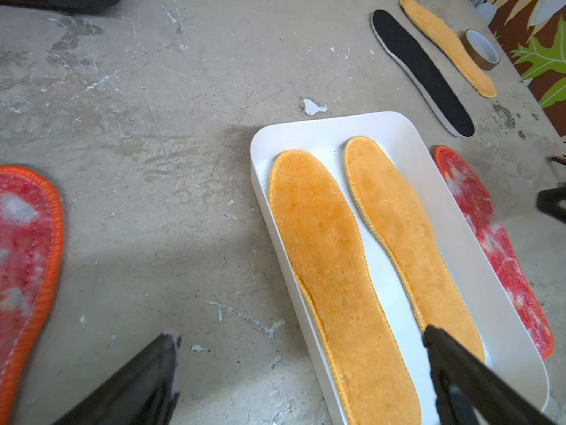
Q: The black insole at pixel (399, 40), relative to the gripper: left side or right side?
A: Right
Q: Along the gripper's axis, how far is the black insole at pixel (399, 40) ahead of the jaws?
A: 40.5 centimeters
